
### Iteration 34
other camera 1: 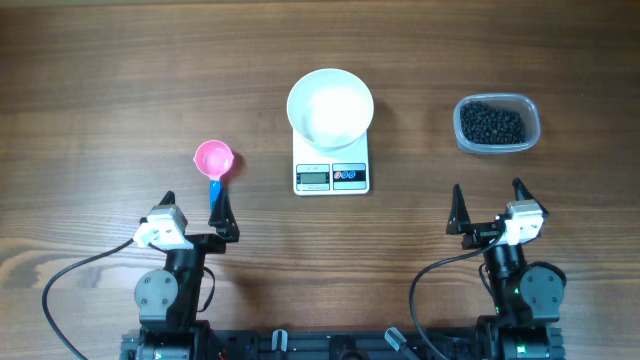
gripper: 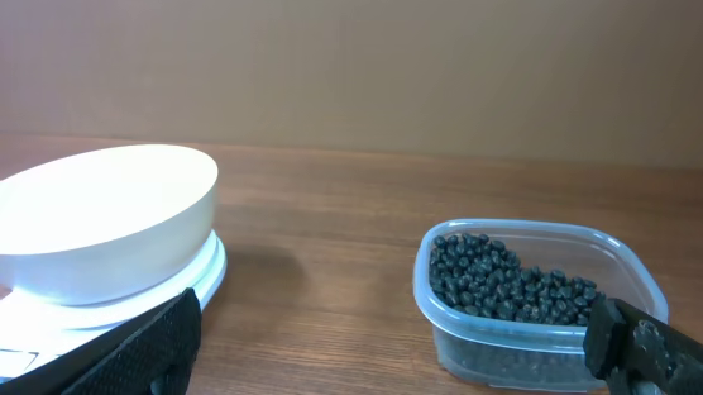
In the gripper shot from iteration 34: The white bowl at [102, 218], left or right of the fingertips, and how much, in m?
left: 0.272 m

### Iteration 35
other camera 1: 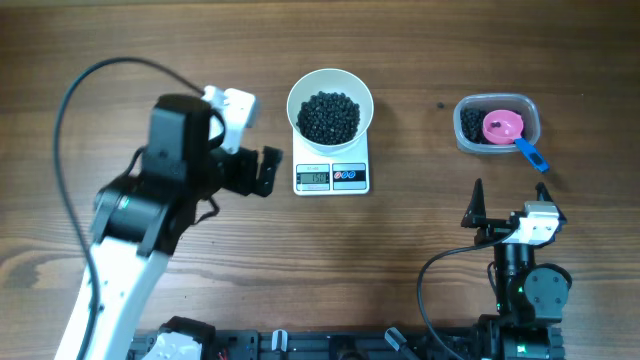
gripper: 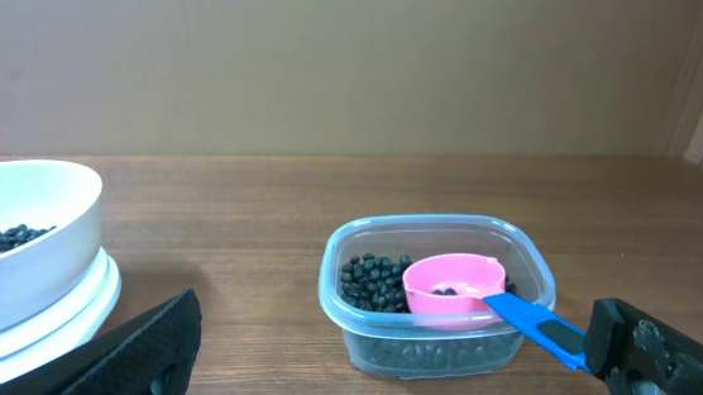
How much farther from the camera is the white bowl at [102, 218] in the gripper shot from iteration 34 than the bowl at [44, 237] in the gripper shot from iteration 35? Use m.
0.117 m
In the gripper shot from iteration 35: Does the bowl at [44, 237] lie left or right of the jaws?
left
